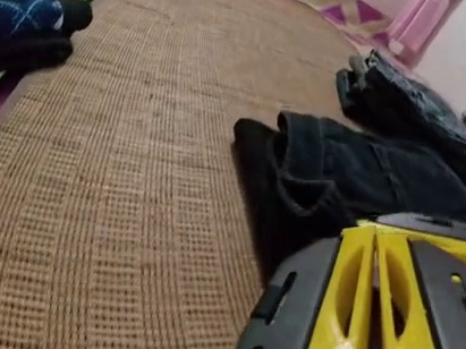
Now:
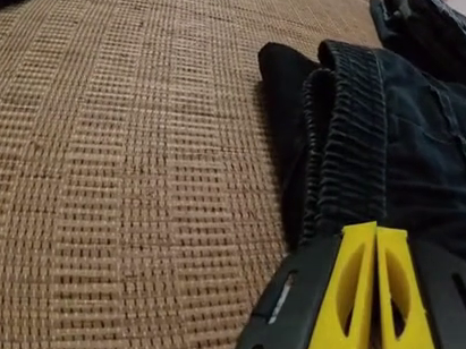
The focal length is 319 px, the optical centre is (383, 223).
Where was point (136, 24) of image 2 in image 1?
[147, 96]
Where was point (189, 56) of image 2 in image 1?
[187, 124]
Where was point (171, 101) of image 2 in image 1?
[175, 157]
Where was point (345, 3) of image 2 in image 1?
[315, 79]
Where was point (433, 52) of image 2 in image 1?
[384, 117]
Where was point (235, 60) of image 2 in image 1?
[221, 128]
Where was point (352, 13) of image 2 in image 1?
[320, 87]
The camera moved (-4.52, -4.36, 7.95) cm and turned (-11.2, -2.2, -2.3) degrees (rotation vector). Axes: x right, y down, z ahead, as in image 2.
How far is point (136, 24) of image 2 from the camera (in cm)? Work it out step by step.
Same point in image 1: (147, 96)
Lens distortion: too large to triangulate
Estimated depth ≈ 17.7 cm
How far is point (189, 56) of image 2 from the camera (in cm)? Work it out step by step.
Same point in image 1: (187, 124)
Lens distortion: too large to triangulate
Estimated depth ≈ 19.6 cm
